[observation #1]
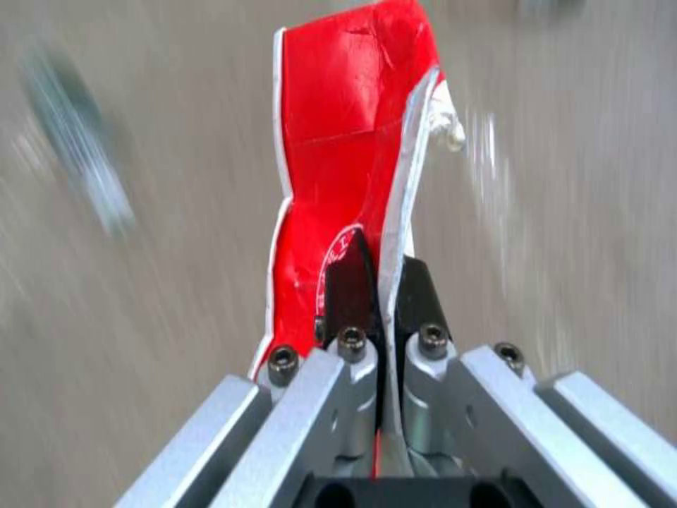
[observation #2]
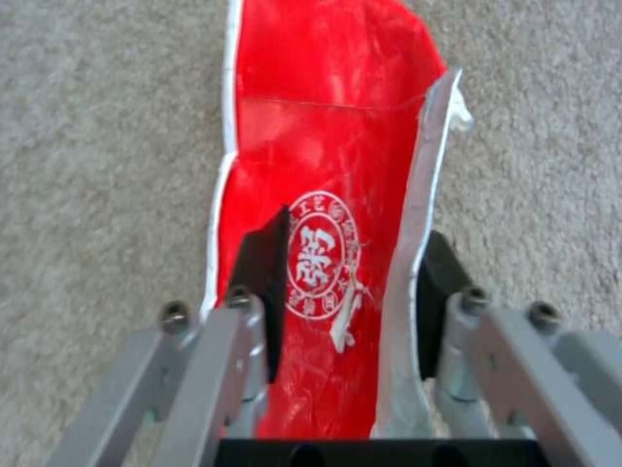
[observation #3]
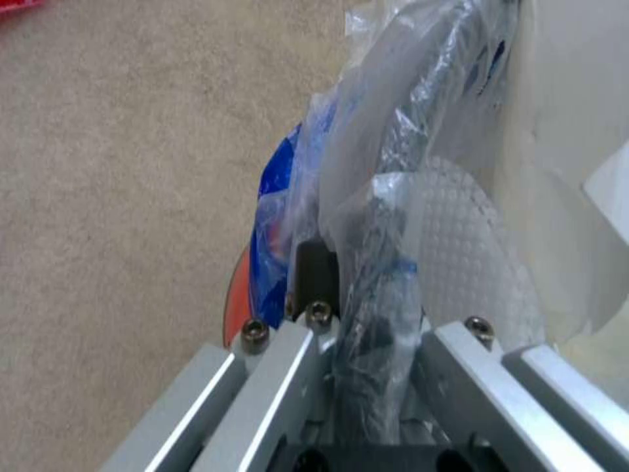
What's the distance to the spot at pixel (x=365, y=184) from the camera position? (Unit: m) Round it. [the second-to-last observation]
From the lens, the spot at pixel (x=365, y=184) is about 0.13 meters away.
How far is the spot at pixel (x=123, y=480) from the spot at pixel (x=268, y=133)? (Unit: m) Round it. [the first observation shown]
In the real scene, the spot at pixel (x=123, y=480) and the spot at pixel (x=268, y=133) are separated by 0.31 meters, point to point.
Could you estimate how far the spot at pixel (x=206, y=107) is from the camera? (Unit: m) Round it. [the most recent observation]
The range from the camera to the spot at pixel (x=206, y=107) is 0.47 meters.
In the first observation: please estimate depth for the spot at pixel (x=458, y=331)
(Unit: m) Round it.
The distance from the camera to the spot at pixel (x=458, y=331) is 0.31 meters.
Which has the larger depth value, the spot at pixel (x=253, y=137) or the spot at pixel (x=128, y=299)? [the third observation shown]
Of the spot at pixel (x=253, y=137) and the spot at pixel (x=128, y=299), the one farther from the camera is the spot at pixel (x=253, y=137).
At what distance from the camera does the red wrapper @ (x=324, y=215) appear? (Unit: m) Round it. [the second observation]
From the lens, the red wrapper @ (x=324, y=215) is about 0.13 meters away.
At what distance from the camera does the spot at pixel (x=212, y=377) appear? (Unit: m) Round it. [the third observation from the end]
The distance between the lens and the spot at pixel (x=212, y=377) is 0.31 meters.
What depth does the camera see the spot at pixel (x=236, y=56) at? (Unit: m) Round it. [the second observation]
The spot at pixel (x=236, y=56) appears at a camera distance of 0.13 meters.
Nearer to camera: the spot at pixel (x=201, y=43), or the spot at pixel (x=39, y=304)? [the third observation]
Out of the spot at pixel (x=201, y=43) and the spot at pixel (x=39, y=304), closest to the camera is the spot at pixel (x=39, y=304).
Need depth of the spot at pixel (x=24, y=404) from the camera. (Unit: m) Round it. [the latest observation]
The range from the camera to the spot at pixel (x=24, y=404) is 0.31 meters.
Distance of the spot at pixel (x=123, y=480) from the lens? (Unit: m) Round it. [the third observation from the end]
The spot at pixel (x=123, y=480) has a depth from the camera of 0.29 meters.
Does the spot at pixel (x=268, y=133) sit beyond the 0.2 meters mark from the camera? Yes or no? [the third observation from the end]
Yes
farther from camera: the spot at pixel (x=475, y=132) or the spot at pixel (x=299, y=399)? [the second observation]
Comparing the spot at pixel (x=299, y=399) and the spot at pixel (x=475, y=132), the more distant object is the spot at pixel (x=475, y=132).
